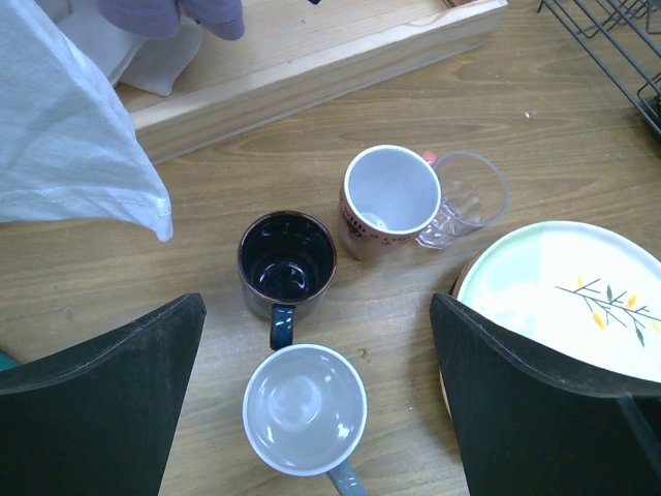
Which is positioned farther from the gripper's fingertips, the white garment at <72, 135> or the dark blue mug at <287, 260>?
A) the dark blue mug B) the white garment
A
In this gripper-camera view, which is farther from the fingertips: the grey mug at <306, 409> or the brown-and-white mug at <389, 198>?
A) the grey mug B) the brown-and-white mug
B
